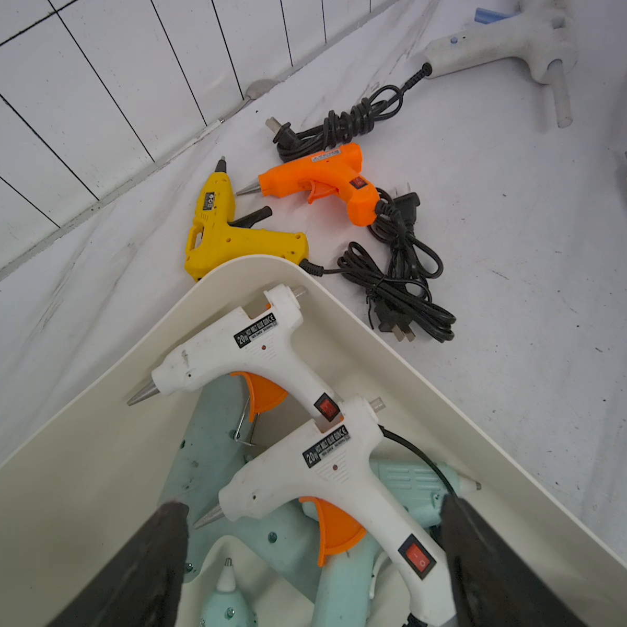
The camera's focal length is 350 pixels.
The boxed gun at [273, 484] lies roughly 10.6 cm from the fingertips.
